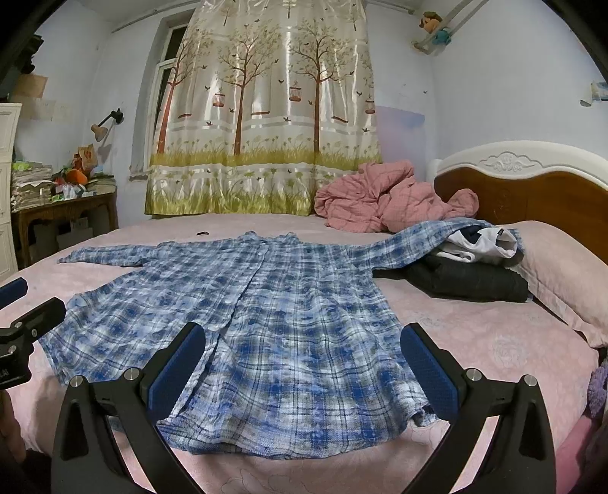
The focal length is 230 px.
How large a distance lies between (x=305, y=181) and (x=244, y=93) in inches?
29.98

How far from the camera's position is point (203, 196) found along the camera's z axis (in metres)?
1.36

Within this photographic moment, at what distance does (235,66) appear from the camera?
116.5 centimetres

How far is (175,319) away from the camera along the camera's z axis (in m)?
0.31

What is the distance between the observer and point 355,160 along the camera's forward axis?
4.493 feet

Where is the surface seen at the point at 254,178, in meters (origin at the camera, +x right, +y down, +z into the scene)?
(-0.309, -0.486, 1.378)

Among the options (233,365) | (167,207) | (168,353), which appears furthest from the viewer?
(167,207)

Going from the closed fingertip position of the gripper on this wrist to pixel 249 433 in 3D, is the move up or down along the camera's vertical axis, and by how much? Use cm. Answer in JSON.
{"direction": "down", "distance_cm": 10.7}

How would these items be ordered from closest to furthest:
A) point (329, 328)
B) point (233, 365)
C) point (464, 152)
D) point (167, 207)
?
point (233, 365) < point (329, 328) < point (464, 152) < point (167, 207)

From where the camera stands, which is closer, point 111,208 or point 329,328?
point 329,328

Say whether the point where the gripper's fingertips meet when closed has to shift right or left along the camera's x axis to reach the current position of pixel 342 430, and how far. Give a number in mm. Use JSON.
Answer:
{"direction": "right", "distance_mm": 32}

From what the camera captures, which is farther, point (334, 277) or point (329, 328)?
point (334, 277)

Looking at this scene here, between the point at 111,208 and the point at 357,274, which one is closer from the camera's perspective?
the point at 357,274

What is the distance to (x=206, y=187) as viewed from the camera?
1353mm

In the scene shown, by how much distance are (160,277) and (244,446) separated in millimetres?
450

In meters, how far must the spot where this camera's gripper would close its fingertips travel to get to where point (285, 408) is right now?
0.12

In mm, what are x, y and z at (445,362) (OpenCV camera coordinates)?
(55, 41, 72)

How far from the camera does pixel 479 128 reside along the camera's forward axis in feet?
2.91

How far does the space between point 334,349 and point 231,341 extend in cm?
13.0

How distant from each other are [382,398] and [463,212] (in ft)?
3.37

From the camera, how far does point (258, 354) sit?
0.26 meters

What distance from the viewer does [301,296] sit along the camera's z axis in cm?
43.3

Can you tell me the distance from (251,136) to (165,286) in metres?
1.19

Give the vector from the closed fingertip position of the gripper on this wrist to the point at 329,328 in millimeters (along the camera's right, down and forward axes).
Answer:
(34, 63, 182)

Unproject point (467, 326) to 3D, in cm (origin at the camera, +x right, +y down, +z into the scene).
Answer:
(27.4, 11.7, 30.9)

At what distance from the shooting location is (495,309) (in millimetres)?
350

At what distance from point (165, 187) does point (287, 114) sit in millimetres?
881
